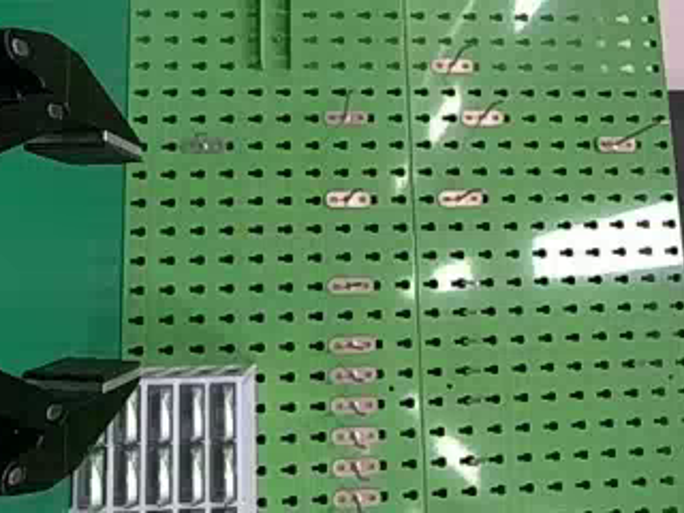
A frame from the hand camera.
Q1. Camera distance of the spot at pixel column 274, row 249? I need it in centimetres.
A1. 79.4 cm

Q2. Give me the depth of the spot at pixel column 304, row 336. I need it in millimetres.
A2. 780 mm

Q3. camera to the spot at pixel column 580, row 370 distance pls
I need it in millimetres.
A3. 806 mm

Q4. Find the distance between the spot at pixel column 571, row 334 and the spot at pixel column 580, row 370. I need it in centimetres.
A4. 6.4 cm

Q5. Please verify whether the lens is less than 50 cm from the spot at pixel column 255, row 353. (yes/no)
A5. no

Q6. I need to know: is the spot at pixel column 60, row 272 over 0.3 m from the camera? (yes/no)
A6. yes

